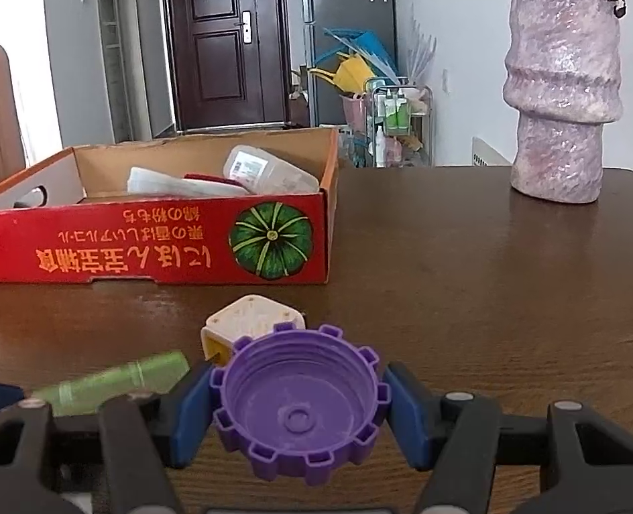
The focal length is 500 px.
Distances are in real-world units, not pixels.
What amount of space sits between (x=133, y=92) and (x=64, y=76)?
3.885ft

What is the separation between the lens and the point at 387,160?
2.01 meters

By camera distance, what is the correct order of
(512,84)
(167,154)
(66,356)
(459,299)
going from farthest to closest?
1. (167,154)
2. (512,84)
3. (459,299)
4. (66,356)

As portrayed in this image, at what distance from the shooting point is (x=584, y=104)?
1.384 ft

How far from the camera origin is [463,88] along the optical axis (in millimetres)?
1528

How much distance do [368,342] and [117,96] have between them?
147.42 inches

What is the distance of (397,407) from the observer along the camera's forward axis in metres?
0.12

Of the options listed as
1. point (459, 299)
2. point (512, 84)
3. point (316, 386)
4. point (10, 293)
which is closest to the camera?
point (316, 386)

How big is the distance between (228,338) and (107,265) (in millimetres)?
163

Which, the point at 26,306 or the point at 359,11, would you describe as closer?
the point at 26,306

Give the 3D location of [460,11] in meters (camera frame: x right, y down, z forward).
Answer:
(0.476, -0.803, 1.447)

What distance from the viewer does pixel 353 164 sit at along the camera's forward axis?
245.3 cm

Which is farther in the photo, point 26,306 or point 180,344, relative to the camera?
point 26,306

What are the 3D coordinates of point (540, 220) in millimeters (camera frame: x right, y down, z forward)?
(216, -35, 449)

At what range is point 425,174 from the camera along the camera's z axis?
23.10 inches

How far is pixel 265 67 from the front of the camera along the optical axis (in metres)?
4.42

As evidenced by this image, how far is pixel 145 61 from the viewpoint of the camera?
12.440 feet

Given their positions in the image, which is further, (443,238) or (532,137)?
(532,137)

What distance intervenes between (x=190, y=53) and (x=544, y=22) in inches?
177.83

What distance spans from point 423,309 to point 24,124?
9.556ft

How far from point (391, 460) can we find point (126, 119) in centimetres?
395.2

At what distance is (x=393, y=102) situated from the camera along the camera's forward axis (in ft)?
5.98

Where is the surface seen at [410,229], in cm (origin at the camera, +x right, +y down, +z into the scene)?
(8.3, -2.4, 43.8)
